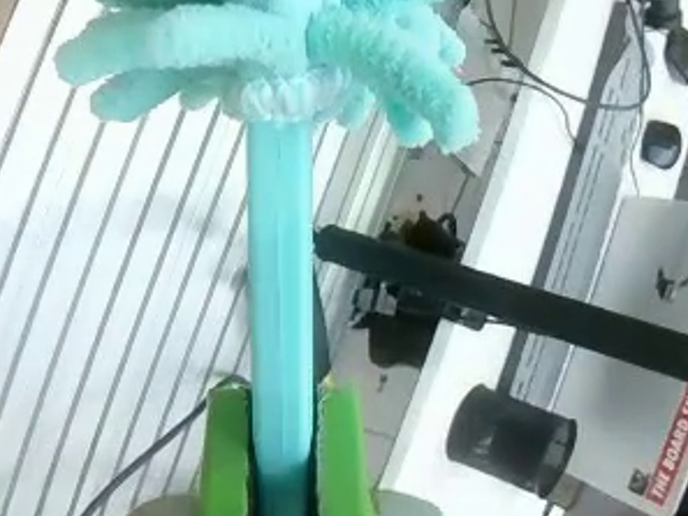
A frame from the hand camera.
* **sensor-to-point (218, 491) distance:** 124 millimeters
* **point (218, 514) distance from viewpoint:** 119 millimeters
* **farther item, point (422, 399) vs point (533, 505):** point (533, 505)
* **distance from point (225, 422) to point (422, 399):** 610 millimeters
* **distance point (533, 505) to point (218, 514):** 964 millimeters
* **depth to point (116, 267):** 546 millimeters
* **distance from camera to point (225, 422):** 143 millimeters
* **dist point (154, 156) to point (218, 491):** 447 millimeters
